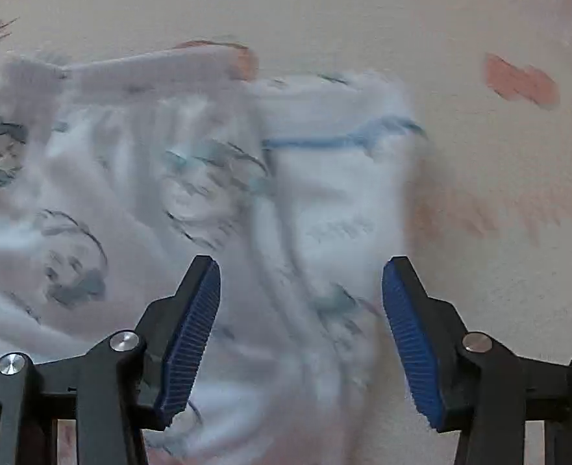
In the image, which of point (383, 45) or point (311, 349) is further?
point (383, 45)

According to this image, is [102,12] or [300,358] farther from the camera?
[102,12]

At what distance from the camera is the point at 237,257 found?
0.470 ft

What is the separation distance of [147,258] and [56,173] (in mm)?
54

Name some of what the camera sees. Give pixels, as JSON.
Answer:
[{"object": "small garment", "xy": [145, 208]}]

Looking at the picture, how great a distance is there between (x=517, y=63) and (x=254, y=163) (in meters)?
0.202

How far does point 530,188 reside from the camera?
186mm

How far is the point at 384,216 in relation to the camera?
14.9 centimetres

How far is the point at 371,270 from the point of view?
14.4 cm

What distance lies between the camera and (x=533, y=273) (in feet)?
0.555

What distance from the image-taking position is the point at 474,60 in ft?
0.722

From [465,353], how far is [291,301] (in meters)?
0.073

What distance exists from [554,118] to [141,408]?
0.856 feet

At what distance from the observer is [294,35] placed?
0.224 metres

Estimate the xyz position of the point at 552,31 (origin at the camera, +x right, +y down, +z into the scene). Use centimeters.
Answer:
(21.6, -15.3, 23.7)

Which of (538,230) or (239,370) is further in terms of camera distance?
(538,230)

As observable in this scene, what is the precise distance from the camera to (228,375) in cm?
13.3

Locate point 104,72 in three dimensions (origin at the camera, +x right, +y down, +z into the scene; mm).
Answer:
(-81, -67, 152)
